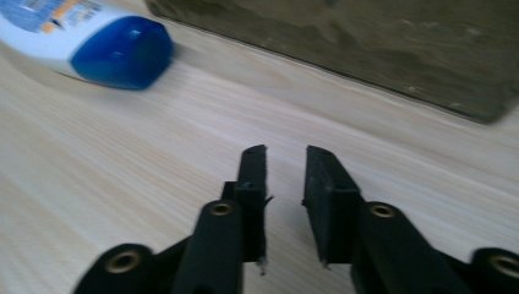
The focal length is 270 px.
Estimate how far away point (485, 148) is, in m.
0.13
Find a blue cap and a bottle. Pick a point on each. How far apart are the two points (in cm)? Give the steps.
Blue cap: at (121, 59), depth ~ 15.9 cm
Bottle: at (87, 38), depth ~ 16.0 cm
Gap in the image plane ~ 2.5 cm
Depth gap = 16.0 - 15.9 = 0.1 cm
Straight-line distance = sqrt(gap in the image plane**2 + depth gap**2) = sqrt(2.5**2 + 0.1**2) = 2.5 cm
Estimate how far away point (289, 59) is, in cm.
17.6
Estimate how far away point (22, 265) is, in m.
0.13
